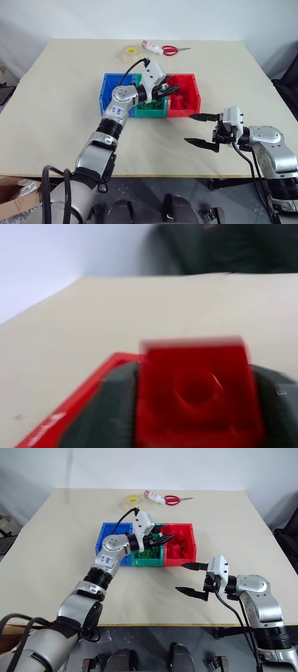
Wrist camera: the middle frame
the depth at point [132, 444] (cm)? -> 7.5 centimeters
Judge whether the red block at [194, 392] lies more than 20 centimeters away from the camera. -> no
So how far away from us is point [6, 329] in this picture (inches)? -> 25.8 inches
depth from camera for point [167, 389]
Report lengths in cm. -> 8.1 centimeters
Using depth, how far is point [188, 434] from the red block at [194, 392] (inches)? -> 0.5 inches
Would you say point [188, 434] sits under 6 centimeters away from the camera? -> no
